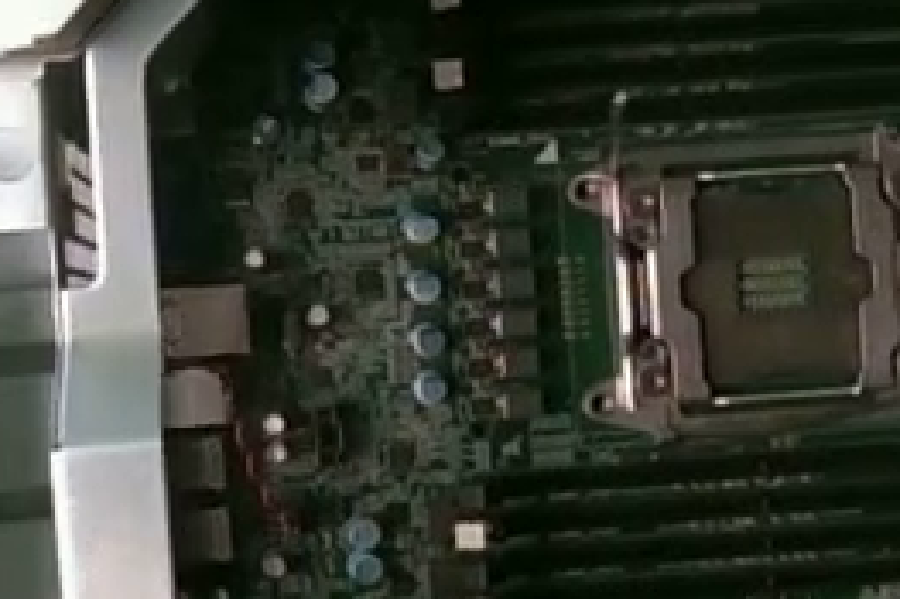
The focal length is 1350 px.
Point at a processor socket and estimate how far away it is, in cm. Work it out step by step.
Position in the image: (771, 265)
Edges: (755, 141), (781, 428)
Size in pixels = √((781 − 755)² + (428 − 141)²) = 288 px
True size ≈ 7.6 cm
Depth = focal length × true size ÷ size in pixels = 1350 × 7.6 ÷ 288 = 35.6 cm
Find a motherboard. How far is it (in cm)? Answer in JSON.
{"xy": [740, 422], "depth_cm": 35.4}
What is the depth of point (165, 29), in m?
0.22
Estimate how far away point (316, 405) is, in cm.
35.4
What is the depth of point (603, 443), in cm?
35.5
